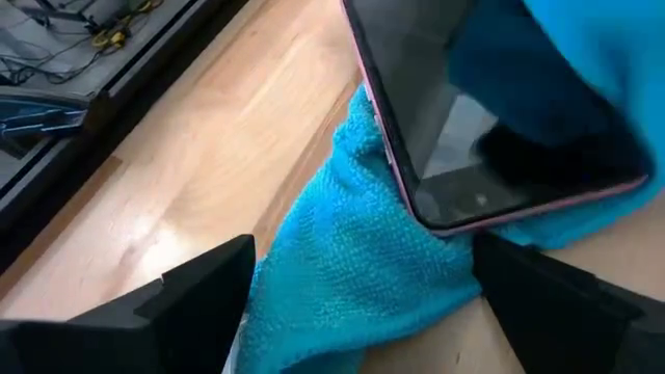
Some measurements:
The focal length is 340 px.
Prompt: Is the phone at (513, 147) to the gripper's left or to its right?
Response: right

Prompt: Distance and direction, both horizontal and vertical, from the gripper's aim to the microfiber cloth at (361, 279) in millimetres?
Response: left by 3 millimetres / down by 3 millimetres

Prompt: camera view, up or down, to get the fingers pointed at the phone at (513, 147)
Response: up

